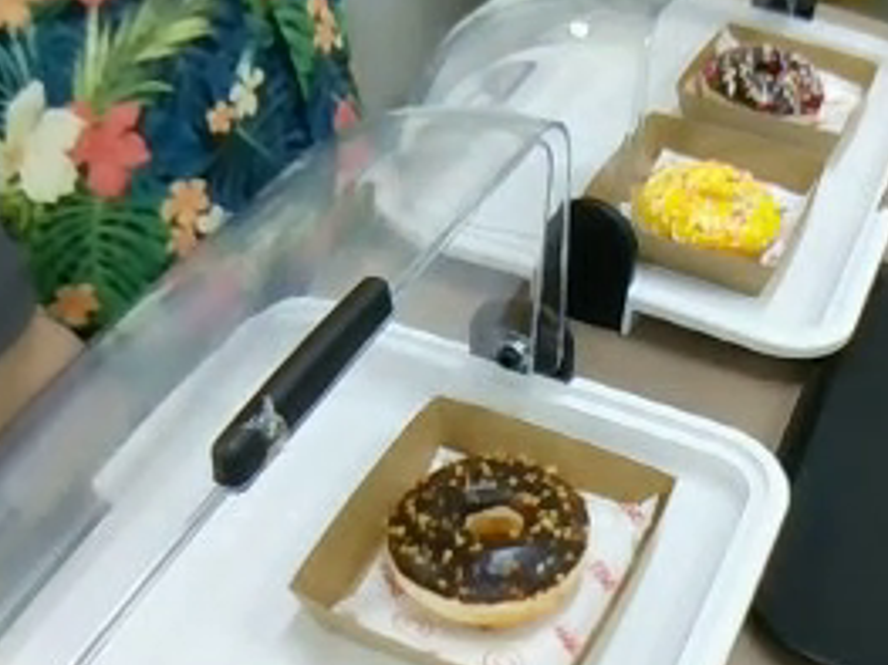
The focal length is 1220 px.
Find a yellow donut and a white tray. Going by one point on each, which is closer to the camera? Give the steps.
Yellow donut: pixel (693, 204), depth: about 74.2 cm
White tray: pixel (214, 643), depth: about 52.9 cm
Depths: 52.9 < 74.2
Closer to the camera: white tray
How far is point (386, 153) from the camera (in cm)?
49.8
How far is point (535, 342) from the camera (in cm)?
60.2
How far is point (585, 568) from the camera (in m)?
0.567
